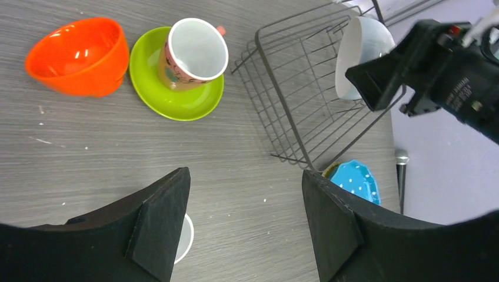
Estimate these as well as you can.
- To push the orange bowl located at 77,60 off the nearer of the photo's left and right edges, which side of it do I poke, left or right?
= right
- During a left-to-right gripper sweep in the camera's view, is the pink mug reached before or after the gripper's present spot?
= before
